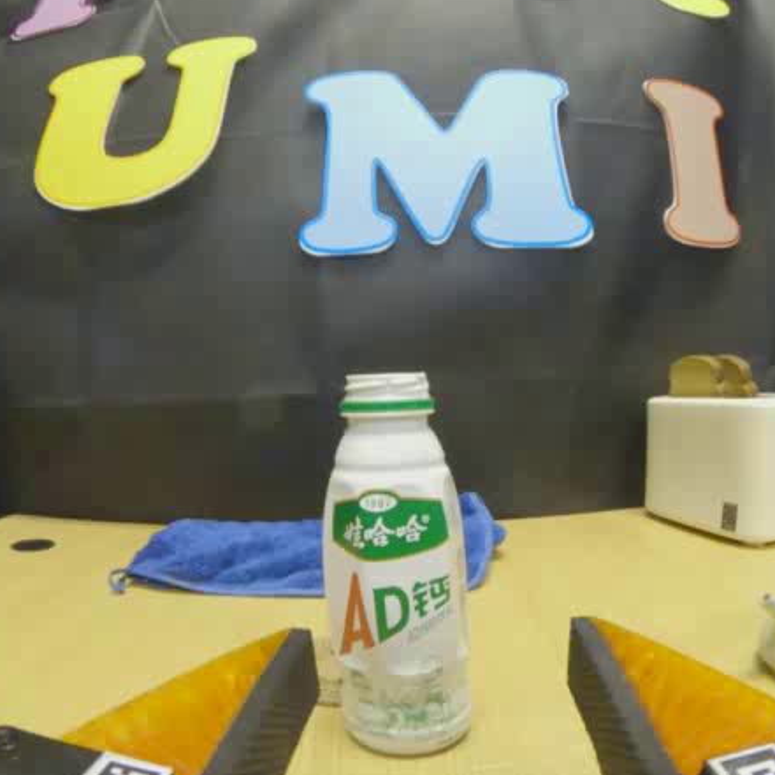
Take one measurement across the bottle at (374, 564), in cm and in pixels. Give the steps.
Real size ≈ 5.9 cm
Edge pixels: (323, 566), (464, 562)
Size in pixels = √((464 − 323)² + (566 − 562)²) = 141 px
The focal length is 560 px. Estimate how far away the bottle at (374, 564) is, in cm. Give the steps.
Depth = focal length × real size ÷ size in pixels = 560 × 5.9 ÷ 141 = 23.4 cm
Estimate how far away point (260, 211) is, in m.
0.658
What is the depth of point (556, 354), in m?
0.689
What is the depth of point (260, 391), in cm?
65.2
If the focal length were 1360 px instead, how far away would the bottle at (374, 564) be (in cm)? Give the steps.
Depth = focal length × real size ÷ size in pixels = 1360 × 5.9 ÷ 141 = 56.9 cm
